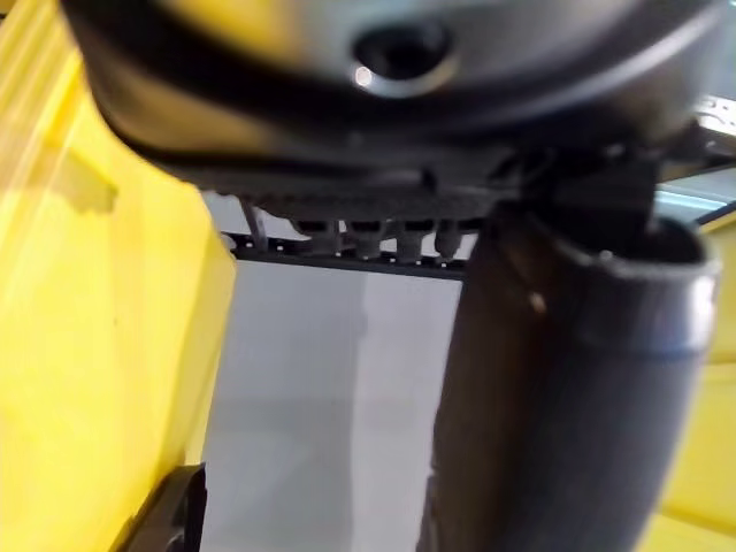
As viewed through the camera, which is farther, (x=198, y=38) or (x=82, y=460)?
(x=82, y=460)

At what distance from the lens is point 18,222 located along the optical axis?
17.3 centimetres

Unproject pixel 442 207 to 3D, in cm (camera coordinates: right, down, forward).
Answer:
(1.1, -1.7, 6.2)

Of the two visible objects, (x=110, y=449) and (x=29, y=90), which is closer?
(x=29, y=90)

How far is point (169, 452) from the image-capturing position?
0.411 metres

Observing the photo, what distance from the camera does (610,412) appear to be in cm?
4.6

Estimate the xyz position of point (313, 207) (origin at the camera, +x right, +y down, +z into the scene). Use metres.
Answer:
(-0.014, -0.018, 0.067)

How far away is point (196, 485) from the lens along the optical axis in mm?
418

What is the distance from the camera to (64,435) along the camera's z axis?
223mm

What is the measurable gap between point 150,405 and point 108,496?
0.289 ft

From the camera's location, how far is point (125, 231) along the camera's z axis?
0.281 meters

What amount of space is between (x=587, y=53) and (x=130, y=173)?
339 millimetres

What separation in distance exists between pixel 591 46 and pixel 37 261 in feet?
0.866

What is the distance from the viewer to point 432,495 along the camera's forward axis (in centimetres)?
7.9

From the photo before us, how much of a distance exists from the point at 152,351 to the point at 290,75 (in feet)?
1.254

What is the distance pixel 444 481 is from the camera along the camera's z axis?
7.2cm

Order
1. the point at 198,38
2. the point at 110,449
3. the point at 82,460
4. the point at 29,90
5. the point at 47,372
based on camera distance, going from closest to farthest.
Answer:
the point at 198,38 < the point at 29,90 < the point at 47,372 < the point at 82,460 < the point at 110,449

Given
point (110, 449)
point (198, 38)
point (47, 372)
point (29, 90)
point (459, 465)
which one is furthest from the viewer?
point (110, 449)

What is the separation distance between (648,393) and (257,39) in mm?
66

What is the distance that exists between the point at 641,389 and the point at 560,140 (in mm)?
34

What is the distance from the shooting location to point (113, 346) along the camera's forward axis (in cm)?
27.4

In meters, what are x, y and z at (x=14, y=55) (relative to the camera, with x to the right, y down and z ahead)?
(-0.185, -0.123, 0.162)
